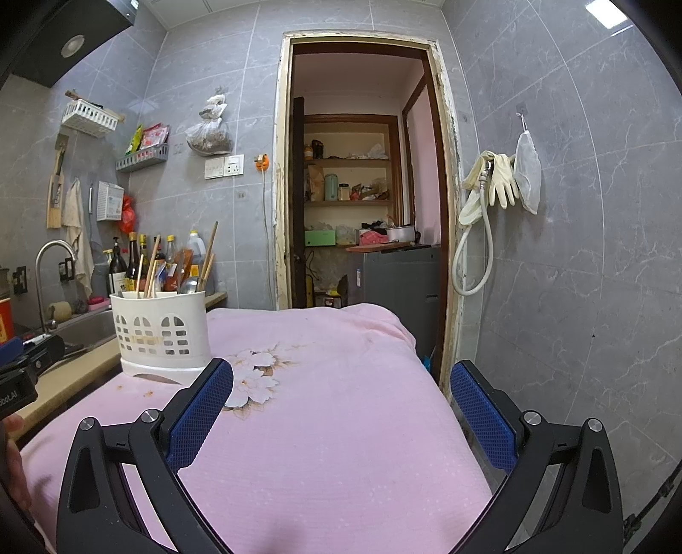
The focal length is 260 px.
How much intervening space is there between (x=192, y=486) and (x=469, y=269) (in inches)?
43.01

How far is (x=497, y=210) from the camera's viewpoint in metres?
0.846

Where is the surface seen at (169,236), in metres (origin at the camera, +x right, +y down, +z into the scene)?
(-0.690, -0.198, 0.902)

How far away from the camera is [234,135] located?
88.0 centimetres

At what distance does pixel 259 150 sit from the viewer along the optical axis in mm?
901

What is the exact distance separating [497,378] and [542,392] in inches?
11.01

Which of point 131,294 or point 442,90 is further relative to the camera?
point 442,90

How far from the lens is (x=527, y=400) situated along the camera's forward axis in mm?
640

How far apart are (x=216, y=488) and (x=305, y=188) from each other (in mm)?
2227

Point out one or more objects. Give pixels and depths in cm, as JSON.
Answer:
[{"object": "doorway", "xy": [362, 171], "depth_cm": 221.3}]

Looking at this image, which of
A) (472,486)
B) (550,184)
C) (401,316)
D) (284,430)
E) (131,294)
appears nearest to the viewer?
(472,486)

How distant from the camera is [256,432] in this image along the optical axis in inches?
9.07

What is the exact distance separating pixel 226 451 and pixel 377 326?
0.379 metres

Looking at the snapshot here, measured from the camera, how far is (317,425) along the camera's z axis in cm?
24.5

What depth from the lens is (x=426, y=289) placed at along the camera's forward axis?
1.400m

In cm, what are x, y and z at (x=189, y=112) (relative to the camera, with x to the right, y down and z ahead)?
(-66.6, -76.9, 84.3)

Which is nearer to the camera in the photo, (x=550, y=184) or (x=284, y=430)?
(x=284, y=430)

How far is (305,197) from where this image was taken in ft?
6.994
